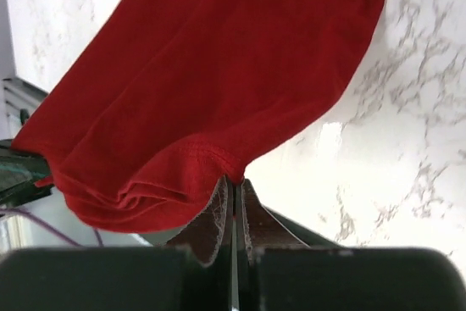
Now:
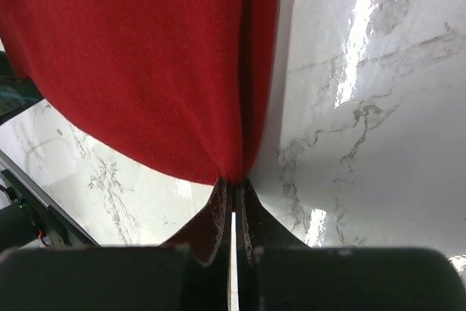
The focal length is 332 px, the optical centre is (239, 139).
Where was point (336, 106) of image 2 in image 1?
out of view
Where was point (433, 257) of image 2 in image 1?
on the gripper
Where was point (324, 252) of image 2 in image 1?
on the gripper
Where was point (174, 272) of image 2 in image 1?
on the gripper
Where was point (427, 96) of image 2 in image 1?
out of view
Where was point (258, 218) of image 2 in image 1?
on the gripper
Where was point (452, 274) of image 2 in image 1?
on the gripper
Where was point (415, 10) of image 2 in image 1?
out of view
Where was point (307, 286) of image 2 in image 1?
on the gripper
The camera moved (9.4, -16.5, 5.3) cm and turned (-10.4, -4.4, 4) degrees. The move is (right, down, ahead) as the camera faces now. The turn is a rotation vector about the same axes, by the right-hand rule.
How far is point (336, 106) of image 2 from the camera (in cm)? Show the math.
Same point in image 1: out of view, so can't triangulate
Estimated depth ≈ 10.6 cm
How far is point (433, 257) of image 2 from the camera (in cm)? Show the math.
Same point in image 1: it moves with the camera, so can't triangulate
Estimated depth ≈ 3.4 cm
